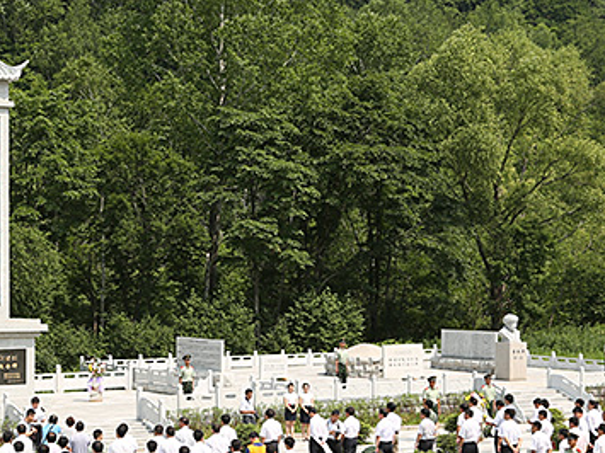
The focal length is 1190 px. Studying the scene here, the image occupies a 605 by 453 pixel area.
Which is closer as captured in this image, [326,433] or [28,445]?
[28,445]

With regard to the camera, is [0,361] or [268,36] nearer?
[0,361]

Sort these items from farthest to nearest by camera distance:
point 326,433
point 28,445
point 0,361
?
point 0,361 > point 326,433 > point 28,445

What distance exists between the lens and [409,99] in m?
55.2

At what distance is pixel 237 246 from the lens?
5041 cm

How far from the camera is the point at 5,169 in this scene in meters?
34.3

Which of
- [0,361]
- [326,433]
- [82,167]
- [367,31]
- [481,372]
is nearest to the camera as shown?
[326,433]

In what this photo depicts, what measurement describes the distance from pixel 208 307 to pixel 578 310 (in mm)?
17878

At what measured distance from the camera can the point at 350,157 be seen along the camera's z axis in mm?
51569

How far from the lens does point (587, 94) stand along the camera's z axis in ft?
192

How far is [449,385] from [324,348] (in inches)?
500

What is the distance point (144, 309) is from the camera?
170 ft

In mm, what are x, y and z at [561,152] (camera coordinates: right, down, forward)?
(11642, -3330, 53986)

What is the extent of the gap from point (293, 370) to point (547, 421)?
21167 millimetres

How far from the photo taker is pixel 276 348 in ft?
162

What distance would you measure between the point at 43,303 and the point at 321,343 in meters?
11.6

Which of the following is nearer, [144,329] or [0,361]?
[0,361]

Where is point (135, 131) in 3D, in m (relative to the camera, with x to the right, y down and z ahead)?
(-7.74, -4.38, 55.12)

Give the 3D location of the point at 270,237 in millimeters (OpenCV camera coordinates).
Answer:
(-1351, 462, 49606)

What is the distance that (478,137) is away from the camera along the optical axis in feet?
175

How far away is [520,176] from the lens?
5659 centimetres

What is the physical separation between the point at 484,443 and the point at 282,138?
950 inches

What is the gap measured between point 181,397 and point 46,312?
60.5 feet
